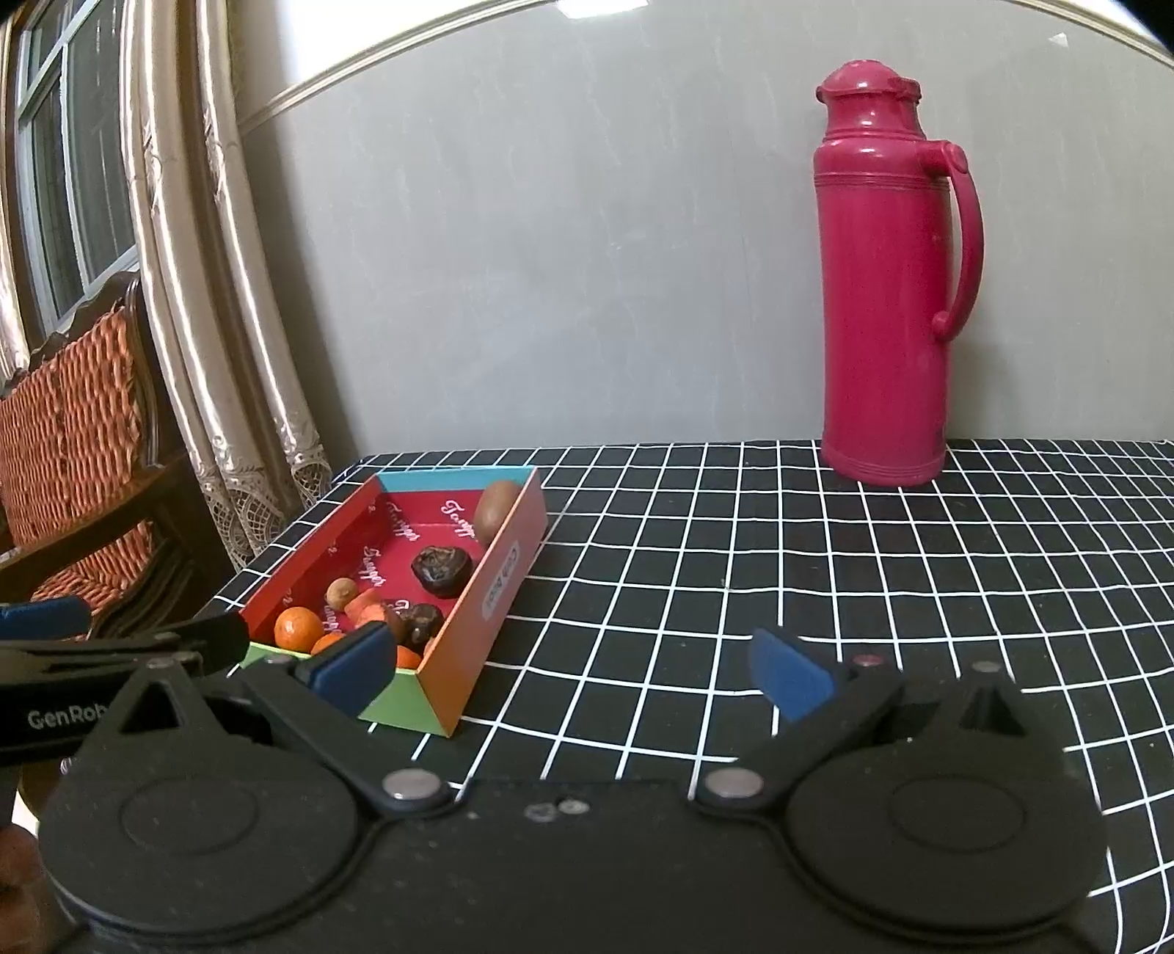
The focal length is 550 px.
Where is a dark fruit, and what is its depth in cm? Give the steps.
Location: (442, 571)
Edges: (440, 597), (442, 547)
Apparent size = √((442 − 440)² + (597 − 547)²) = 50 px
Physical size ≈ 3.9 cm
Distance = focal length × physical size ÷ apparent size = 550 × 3.9 ÷ 50 = 42.9 cm
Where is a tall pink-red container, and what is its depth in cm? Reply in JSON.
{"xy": [894, 319], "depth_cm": 38.5}
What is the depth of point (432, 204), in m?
0.577
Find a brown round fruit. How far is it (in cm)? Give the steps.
Location: (491, 501)
Edges: (476, 538), (508, 480)
Apparent size = √((508 − 476)² + (538 − 480)²) = 66 px
Physical size ≈ 5.5 cm
Distance = focal length × physical size ÷ apparent size = 550 × 5.5 ÷ 66 = 45.8 cm
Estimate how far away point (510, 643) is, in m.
0.365
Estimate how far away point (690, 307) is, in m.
0.555
